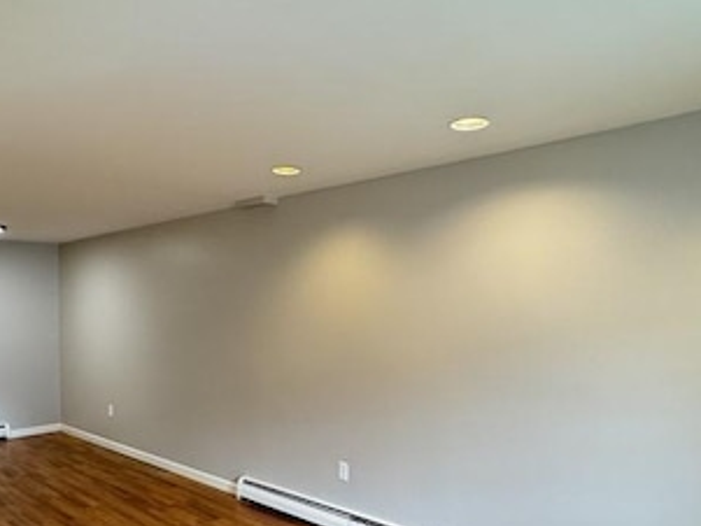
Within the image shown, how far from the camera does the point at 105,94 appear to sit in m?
2.16

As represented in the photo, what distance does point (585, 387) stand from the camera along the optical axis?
292cm

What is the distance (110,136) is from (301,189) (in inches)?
64.4

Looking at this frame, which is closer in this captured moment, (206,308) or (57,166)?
(57,166)

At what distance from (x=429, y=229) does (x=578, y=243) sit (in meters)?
0.85

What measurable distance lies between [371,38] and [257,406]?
3.27m

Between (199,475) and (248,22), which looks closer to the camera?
(248,22)

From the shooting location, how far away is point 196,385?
490 cm

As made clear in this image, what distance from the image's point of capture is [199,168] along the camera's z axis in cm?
332

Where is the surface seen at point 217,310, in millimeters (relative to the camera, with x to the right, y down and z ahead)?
(-1169, 433, 4767)

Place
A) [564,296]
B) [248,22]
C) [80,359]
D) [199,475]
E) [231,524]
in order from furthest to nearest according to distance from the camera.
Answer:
[80,359] > [199,475] > [231,524] > [564,296] > [248,22]

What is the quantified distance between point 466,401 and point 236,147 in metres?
1.90

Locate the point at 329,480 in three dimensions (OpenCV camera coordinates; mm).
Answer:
(-173, 1559, 3905)

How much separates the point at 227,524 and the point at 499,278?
2549mm

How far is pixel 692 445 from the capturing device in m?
2.62

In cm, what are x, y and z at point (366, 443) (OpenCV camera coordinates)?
(8, 122, 371)

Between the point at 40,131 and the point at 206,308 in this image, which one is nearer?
the point at 40,131

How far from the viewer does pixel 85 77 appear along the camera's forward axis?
200 cm

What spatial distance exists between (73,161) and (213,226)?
1.82m

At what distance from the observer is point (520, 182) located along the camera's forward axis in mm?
3202

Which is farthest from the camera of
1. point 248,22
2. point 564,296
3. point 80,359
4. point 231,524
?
point 80,359

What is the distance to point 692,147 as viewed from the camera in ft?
8.97

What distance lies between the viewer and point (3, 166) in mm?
3114
